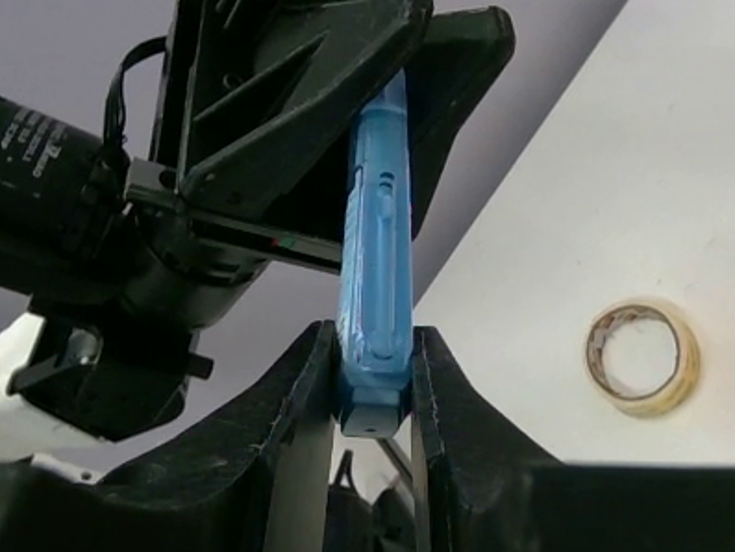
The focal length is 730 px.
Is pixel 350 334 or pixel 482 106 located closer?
pixel 350 334

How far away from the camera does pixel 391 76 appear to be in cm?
15.2

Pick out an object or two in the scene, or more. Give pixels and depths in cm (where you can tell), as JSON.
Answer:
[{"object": "stick", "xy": [378, 226], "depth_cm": 13.7}, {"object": "tape ring", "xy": [645, 358]}]

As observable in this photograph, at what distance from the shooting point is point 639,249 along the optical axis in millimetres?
605

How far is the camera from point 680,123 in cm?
63.4

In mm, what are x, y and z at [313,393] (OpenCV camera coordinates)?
(-8, 18, 111)

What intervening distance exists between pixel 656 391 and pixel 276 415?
0.485 metres

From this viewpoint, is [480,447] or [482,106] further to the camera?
[482,106]

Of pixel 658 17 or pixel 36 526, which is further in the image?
pixel 658 17

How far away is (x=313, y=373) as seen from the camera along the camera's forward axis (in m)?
0.116

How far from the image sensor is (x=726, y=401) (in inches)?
19.14

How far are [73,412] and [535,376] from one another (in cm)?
40.8

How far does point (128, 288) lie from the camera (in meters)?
0.284

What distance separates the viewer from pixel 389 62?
14.8 centimetres

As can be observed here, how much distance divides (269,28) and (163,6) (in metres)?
0.506

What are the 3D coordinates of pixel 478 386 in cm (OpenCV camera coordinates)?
(10.4, 10.2, 67.9)

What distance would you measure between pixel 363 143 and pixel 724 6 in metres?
0.645

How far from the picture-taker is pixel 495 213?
782 millimetres
